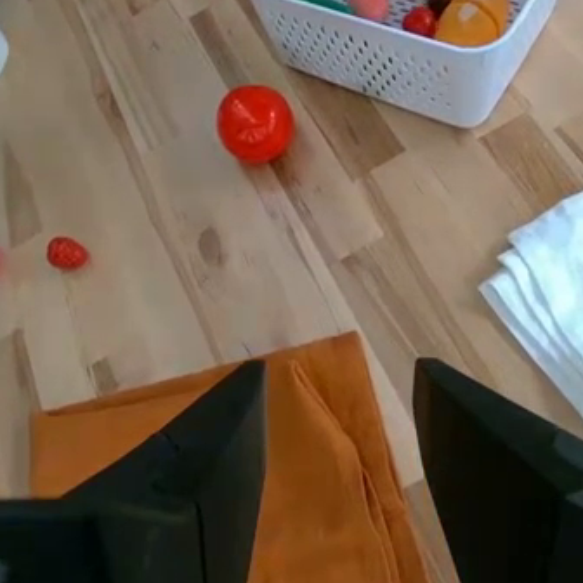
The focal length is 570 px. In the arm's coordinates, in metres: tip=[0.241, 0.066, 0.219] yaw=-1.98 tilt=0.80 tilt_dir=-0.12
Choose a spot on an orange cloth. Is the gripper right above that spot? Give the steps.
Orange cloth: at (332, 542)
Going straight down, the gripper lands at: (430, 474)
Gap right in the picture ≈ -0.055 m
Gap up in the picture ≈ -0.035 m
Picture right, in the arm's axes = (cos(yaw), sin(yaw)) = (cos(-1.98), sin(-1.98)) = (-0.398, -0.917)
Picture up, in the arm's axes = (-sin(yaw), cos(yaw)) = (0.917, -0.398)
Move = gap right × picture right + gap up × picture up = -0.055 × (-0.398, -0.917) + (-0.035) × (0.917, -0.398) = (-0.010, 0.064) m
Target = tip + move = (0.241, 0.066) + (-0.010, 0.064) = (0.231, 0.130) m
Length of the move = √((-0.010)² + 0.064²) = 0.065 m
Lined up (within 0.02 m)? 0.065 ≥ 0.02, so no
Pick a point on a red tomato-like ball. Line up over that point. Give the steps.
Red tomato-like ball: at (255, 122)
Going straight down, the gripper lands at: (430, 474)
Gap right in the picture ≈ -0.095 m
Gap up in the picture ≈ 0.230 m
Picture right, in the arm's axes = (cos(yaw), sin(yaw)) = (cos(-1.98), sin(-1.98)) = (-0.398, -0.917)
Picture up, in the arm's axes = (-sin(yaw), cos(yaw)) = (0.917, -0.398)
Move = gap right × picture right + gap up × picture up = -0.095 × (-0.398, -0.917) + 0.230 × (0.917, -0.398) = (0.249, -0.004) m
Target = tip + move = (0.241, 0.066) + (0.249, -0.004) = (0.490, 0.062) m
Length of the move = √(0.249² + (-0.004)²) = 0.249 m
Lined up to begin with (within 0.02 m)? 0.249 ≥ 0.02, so no
